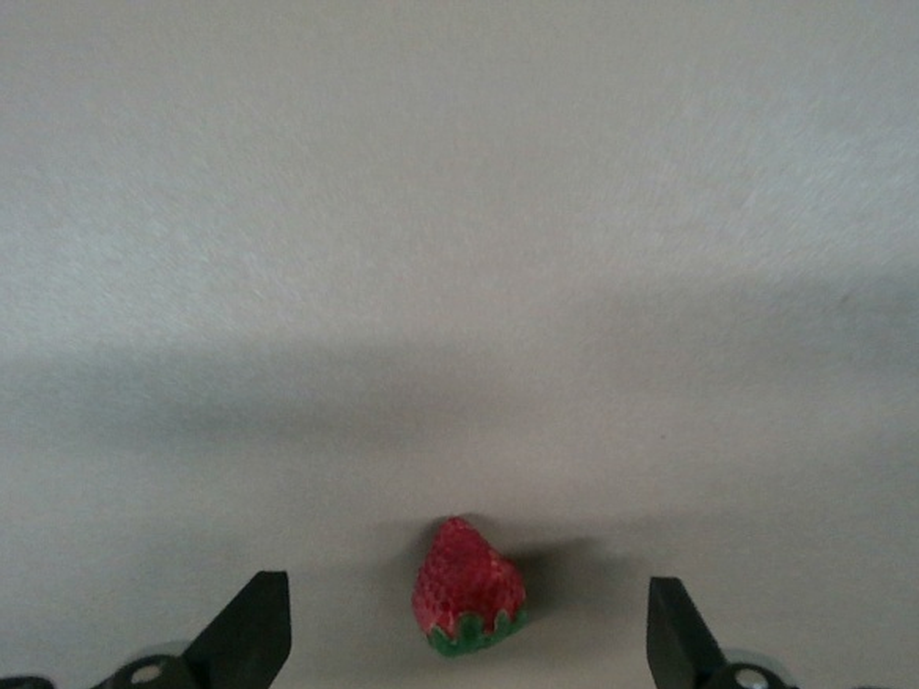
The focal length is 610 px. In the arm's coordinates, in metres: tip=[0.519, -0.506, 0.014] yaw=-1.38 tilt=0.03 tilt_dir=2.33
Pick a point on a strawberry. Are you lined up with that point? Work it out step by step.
Strawberry: at (466, 585)
Spot straight below the gripper: (470, 614)
Offset right in the picture ≈ 0.000 m
Offset up in the picture ≈ 0.010 m
Picture right, in the arm's axes = (cos(yaw), sin(yaw)) = (cos(-1.38), sin(-1.38)) = (0.190, -0.982)
Picture up, in the arm's axes = (-sin(yaw), cos(yaw)) = (0.982, 0.190)
Move = offset right × picture right + offset up × picture up = 0.000 × (0.190, -0.982) + 0.010 × (0.982, 0.190) = (0.010, 0.002) m
Goal = tip + move = (0.519, -0.506) + (0.010, 0.002) = (0.529, -0.504) m
Length of the move = √(0.010² + 0.002²) = 0.010 m
Lined up (within 0.02 m)? 0.010 < 0.02, so yes
